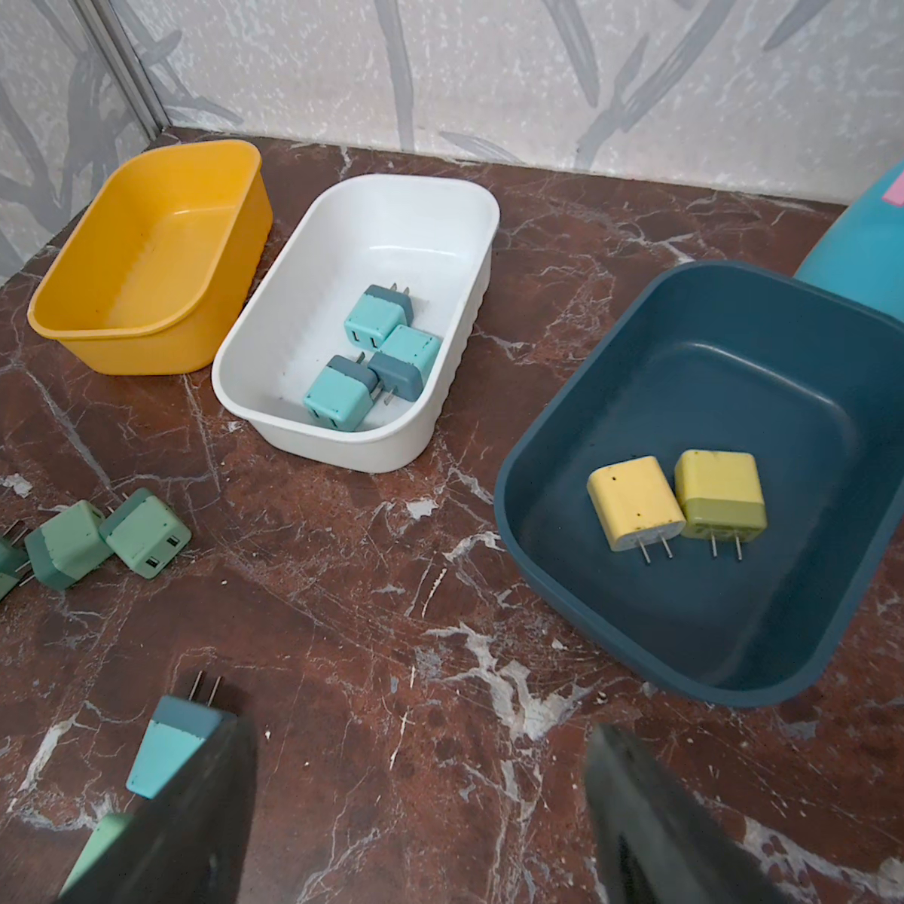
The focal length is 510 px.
Operator: Would the horizontal pixel coordinate of the centre be larger than that of the dark blue bin at 743,362?
Robot: no
Operator: For someone standing in front of the camera and facing it, is the dark blue bin at 743,362 to their left or right?
Robot: left
